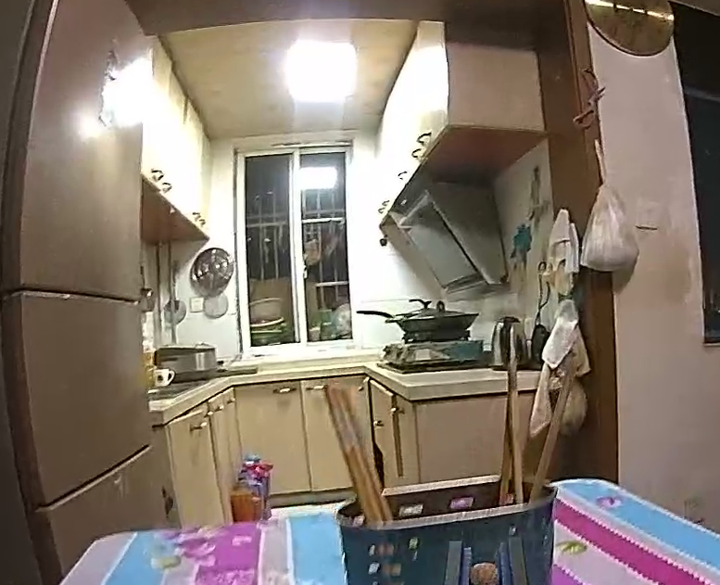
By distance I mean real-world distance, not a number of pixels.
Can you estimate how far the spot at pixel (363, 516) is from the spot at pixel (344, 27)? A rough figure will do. I get 8 ft.
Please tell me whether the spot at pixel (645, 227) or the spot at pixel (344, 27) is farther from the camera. The spot at pixel (344, 27) sits farther back.
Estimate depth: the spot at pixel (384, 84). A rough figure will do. Somewhere near 10 ft.
